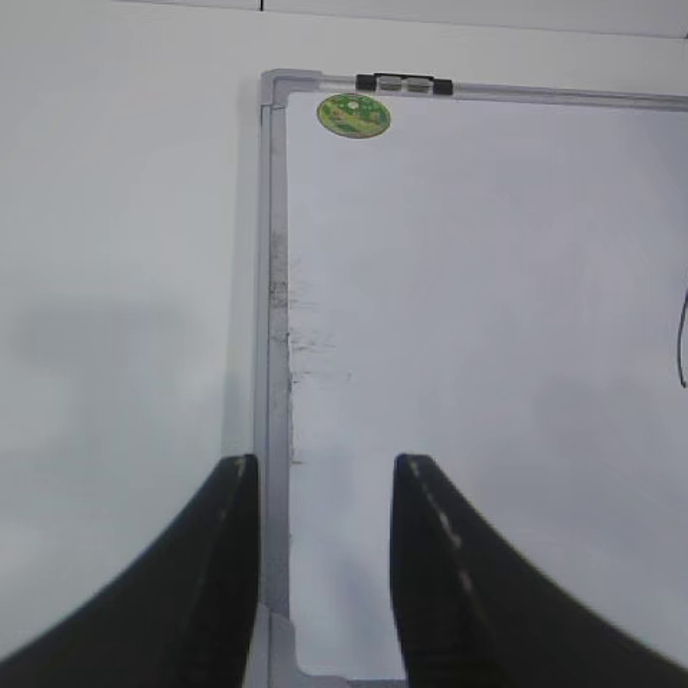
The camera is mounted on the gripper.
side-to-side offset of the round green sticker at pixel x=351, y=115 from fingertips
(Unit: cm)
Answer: Compared with the fingertips, the round green sticker at pixel x=351, y=115 sits off to the side by 2.2 cm to the right.
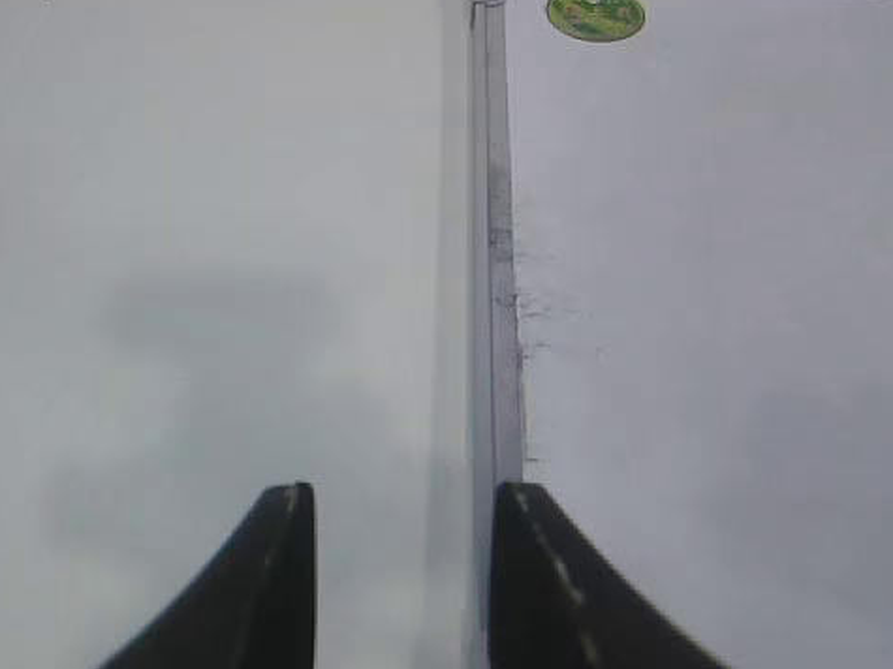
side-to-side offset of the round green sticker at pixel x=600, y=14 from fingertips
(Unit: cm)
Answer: Compared with the fingertips, the round green sticker at pixel x=600, y=14 sits off to the side by 10.6 cm to the right.
